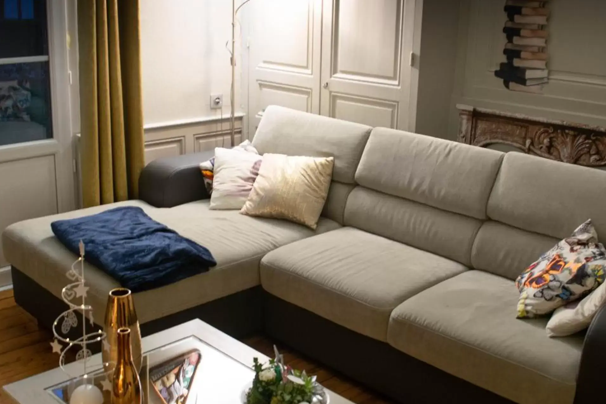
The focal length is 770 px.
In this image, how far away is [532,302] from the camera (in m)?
2.74

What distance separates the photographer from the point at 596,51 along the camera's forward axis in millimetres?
3756

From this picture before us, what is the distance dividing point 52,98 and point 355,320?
207 cm

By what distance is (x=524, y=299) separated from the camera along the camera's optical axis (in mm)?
2767

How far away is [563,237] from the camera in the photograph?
303 cm

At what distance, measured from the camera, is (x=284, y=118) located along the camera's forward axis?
412cm

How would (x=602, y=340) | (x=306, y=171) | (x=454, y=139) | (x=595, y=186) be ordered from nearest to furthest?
(x=602, y=340)
(x=595, y=186)
(x=306, y=171)
(x=454, y=139)

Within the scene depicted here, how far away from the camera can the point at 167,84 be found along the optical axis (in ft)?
14.7

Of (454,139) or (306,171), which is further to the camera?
(454,139)

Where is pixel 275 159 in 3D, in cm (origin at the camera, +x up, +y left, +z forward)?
(21, 14, 384)

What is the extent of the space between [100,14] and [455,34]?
1910 millimetres

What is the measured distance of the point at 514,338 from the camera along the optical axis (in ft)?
8.53

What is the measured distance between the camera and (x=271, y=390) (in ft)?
7.08

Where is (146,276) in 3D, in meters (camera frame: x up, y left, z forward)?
(-0.29, 0.61, 3.01)

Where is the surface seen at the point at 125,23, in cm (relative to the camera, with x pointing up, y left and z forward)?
(94, 94, 403)

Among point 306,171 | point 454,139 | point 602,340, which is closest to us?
point 602,340

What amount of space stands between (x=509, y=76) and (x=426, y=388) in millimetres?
1931

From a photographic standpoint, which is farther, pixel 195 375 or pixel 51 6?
pixel 51 6

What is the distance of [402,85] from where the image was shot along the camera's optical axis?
4193 millimetres

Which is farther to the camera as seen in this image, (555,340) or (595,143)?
(595,143)

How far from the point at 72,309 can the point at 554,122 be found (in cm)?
267

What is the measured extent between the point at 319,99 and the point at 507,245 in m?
1.80

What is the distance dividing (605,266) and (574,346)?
34 centimetres
